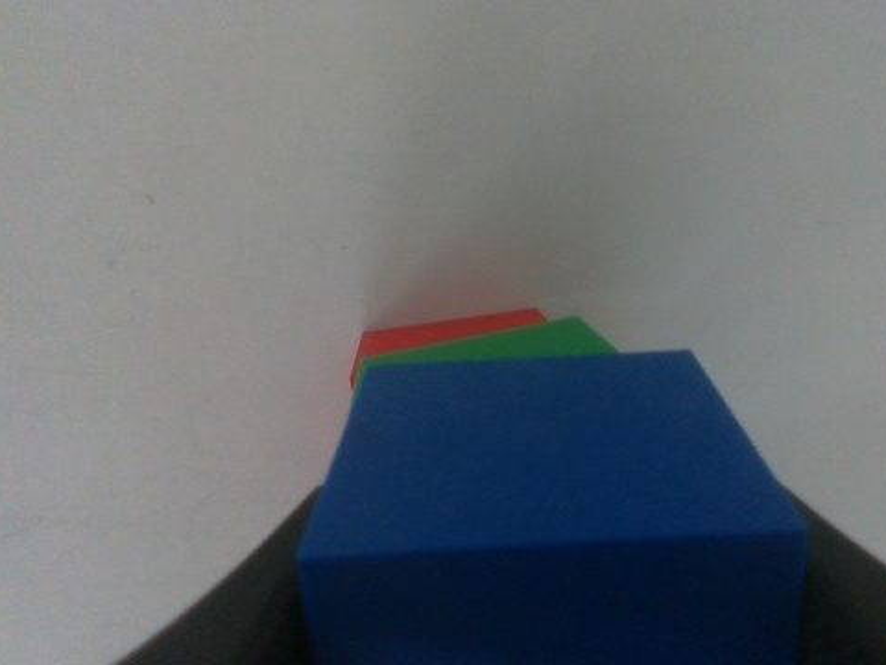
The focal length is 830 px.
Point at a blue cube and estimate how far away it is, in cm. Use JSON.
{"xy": [556, 523], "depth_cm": 9.9}
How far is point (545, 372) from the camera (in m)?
0.147
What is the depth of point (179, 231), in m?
0.223
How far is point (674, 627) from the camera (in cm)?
9.9
